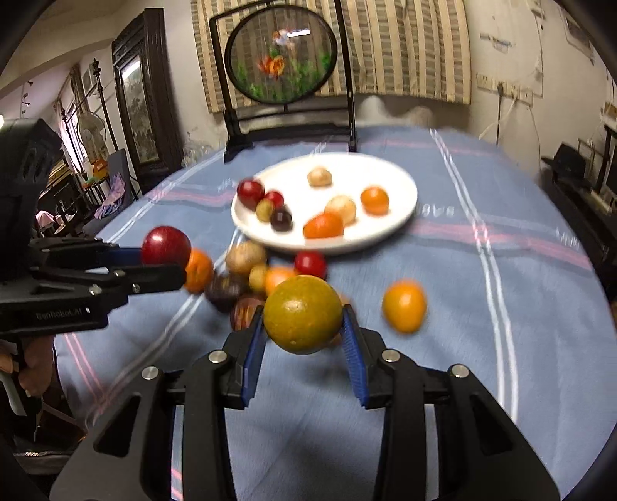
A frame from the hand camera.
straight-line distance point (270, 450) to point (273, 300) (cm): 11.2
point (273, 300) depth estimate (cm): 10.5
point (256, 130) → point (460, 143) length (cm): 55.8
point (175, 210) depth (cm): 40.3
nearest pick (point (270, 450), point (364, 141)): point (270, 450)
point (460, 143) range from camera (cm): 46.8
